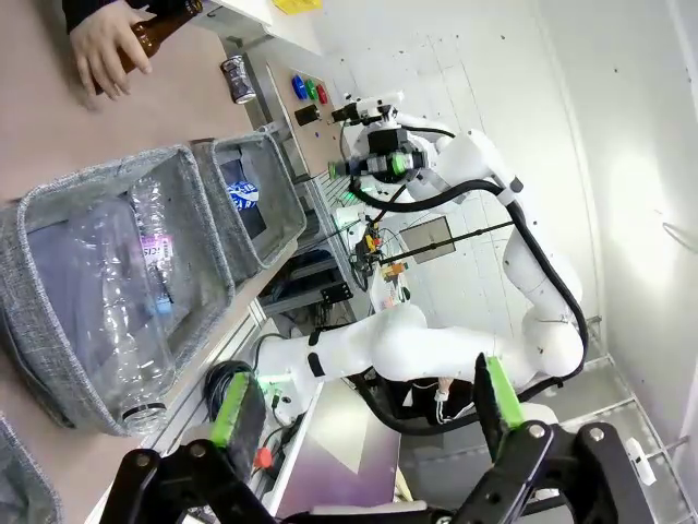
[request] What's the distance from my viewpoint to the spot at (488, 107)? I need it in mm. Roughly is fine. Format: JSON
[reply] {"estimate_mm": 2378}
[request] What's the camera's distance to the spot at (117, 318)? I need it in mm. Roughly is fine. Format: JSON
[reply] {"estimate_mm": 386}
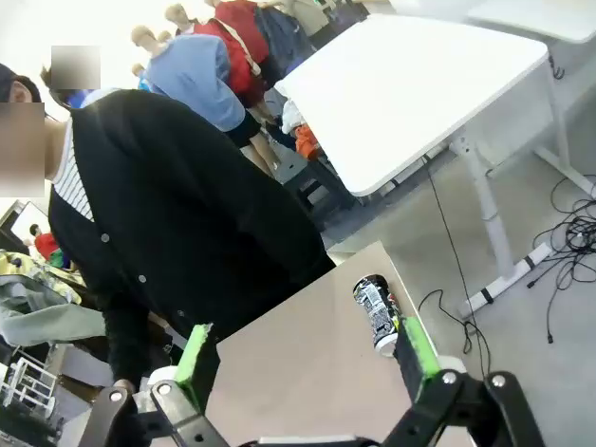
[request] What's the distance from my viewpoint to the spot at (270, 162)? I need it in mm. Roughly is fine. Format: JSON
[reply] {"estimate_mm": 2092}
[request] What's the camera's distance to the spot at (49, 324)? I need it in mm. Roughly is fine. Format: JSON
[reply] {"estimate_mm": 927}
